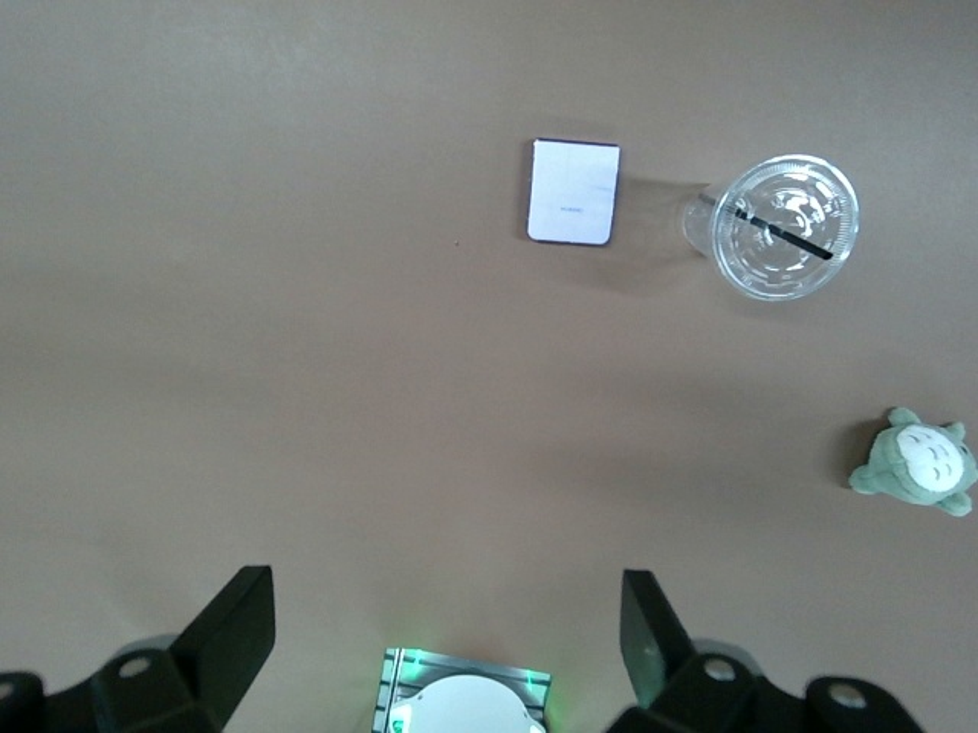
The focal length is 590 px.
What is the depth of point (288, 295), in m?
0.565
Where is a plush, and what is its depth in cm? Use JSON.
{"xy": [922, 464], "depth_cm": 54.0}
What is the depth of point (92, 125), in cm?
52.2
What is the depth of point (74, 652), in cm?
69.5
